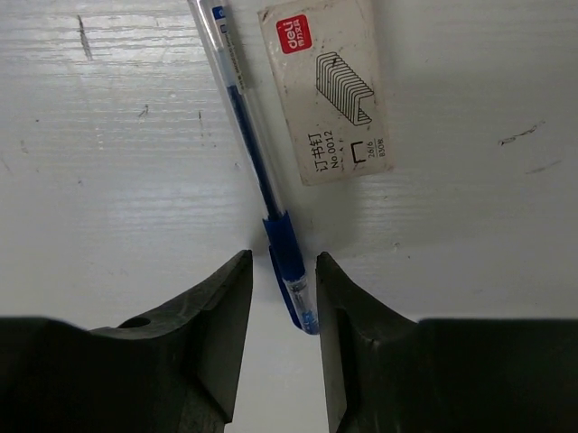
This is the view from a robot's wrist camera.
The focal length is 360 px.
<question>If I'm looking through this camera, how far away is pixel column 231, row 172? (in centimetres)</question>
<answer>Measured from the camera, pixel column 231, row 172 is 13.4 cm away.</answer>
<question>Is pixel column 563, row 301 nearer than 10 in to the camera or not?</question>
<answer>Yep</answer>
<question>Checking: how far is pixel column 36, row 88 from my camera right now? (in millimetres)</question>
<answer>The z-distance from the camera to pixel column 36, row 88 is 121 mm.</answer>
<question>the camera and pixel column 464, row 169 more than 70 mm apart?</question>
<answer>Yep</answer>
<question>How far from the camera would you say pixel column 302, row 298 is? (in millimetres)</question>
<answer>The z-distance from the camera to pixel column 302, row 298 is 156 mm.</answer>
